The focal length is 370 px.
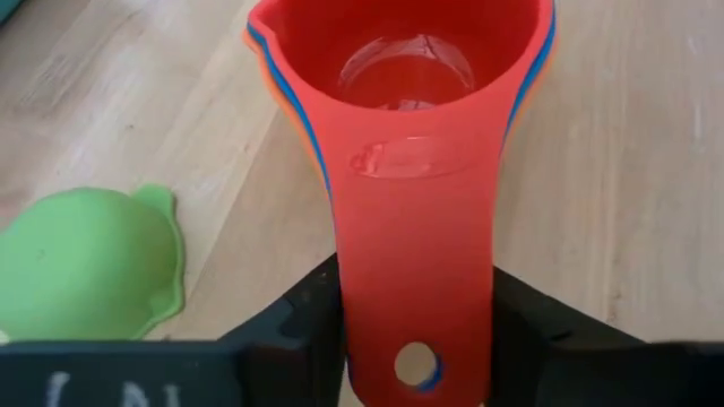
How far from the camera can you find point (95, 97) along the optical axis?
0.586 feet

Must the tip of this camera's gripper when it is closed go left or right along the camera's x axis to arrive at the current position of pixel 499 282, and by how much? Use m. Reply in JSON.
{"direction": "right", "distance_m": 0.020}

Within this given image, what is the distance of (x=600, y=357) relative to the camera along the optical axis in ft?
0.151

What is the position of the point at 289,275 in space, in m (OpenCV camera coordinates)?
(-0.028, 0.025, 0.134)

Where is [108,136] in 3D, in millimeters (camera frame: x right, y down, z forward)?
(-119, -33, 169)

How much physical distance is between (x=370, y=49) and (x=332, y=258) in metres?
0.079

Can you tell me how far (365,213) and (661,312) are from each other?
10.6 cm

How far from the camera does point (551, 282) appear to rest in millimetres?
123

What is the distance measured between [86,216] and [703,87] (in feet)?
0.765

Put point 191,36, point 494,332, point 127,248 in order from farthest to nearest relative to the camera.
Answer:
point 191,36, point 127,248, point 494,332

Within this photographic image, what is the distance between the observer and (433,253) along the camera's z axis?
0.248 feet

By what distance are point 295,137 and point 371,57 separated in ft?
0.154

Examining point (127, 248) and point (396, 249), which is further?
point (127, 248)

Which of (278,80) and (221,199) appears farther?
(221,199)

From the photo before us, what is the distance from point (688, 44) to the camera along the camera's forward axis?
152mm

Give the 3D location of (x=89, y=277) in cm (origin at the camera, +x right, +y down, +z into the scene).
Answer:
(-8.7, 2.2, 11.5)

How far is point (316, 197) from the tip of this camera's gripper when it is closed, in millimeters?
51

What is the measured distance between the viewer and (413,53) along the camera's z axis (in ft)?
0.431

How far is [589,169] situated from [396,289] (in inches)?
4.04

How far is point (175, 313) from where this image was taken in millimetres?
133

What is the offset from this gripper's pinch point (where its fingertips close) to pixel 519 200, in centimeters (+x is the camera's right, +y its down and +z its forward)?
(4.7, -2.1, 2.5)

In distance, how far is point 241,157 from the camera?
0.511 ft

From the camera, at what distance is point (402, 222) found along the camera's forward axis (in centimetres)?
7.6

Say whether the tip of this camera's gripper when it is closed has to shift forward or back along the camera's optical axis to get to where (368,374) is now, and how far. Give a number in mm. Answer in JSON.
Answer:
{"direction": "back", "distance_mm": 29}

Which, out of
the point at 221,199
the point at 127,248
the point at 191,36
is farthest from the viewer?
the point at 191,36

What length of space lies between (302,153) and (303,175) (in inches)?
0.42
